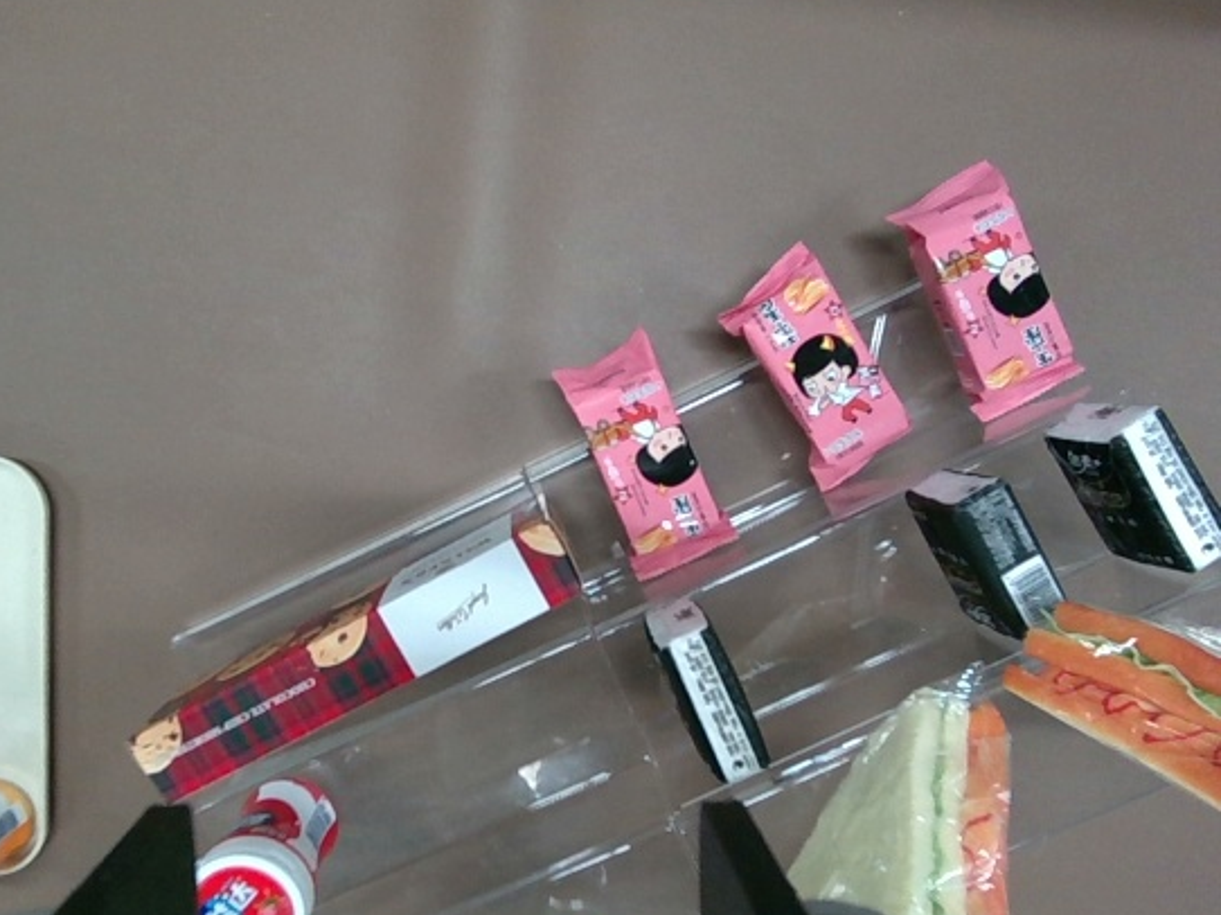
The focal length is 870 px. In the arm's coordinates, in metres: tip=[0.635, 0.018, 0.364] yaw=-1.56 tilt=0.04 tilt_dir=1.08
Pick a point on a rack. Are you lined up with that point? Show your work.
Rack: at (769, 647)
Spot straight below the gripper: (512, 564)
Error right in the picture ≈ 0.150 m
Error up in the picture ≈ -0.074 m
Picture right, in the arm's axes = (cos(yaw), sin(yaw)) = (cos(-1.56), sin(-1.56)) = (0.011, -1.000)
Picture up, in the arm's axes = (-sin(yaw), cos(yaw)) = (1.000, 0.011)
Move = error right × picture right + error up × picture up = 0.150 × (0.011, -1.000) + (-0.074) × (1.000, 0.011) = (-0.072, -0.151) m
New position = tip + move = (0.635, 0.018) + (-0.072, -0.151) = (0.563, -0.133) m
Length of the move = √((-0.072)² + (-0.151)²) = 0.167 m
Lined up (within 0.02 m)? 0.167 ≥ 0.02, so no
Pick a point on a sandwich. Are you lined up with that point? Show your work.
Sandwich: at (918, 816)
Spot straight below the gripper: (512, 564)
Error right in the picture ≈ 0.157 m
Error up in the picture ≈ -0.087 m
Picture right, in the arm's axes = (cos(yaw), sin(yaw)) = (cos(-1.56), sin(-1.56)) = (0.011, -1.000)
Picture up, in the arm's axes = (-sin(yaw), cos(yaw)) = (1.000, 0.011)
Move = error right × picture right + error up × picture up = 0.157 × (0.011, -1.000) + (-0.087) × (1.000, 0.011) = (-0.085, -0.158) m
New position = tip + move = (0.635, 0.018) + (-0.085, -0.158) = (0.550, -0.140) m
Length of the move = √((-0.085)² + (-0.158)²) = 0.179 m
Lined up (within 0.02 m)? 0.179 ≥ 0.02, so no
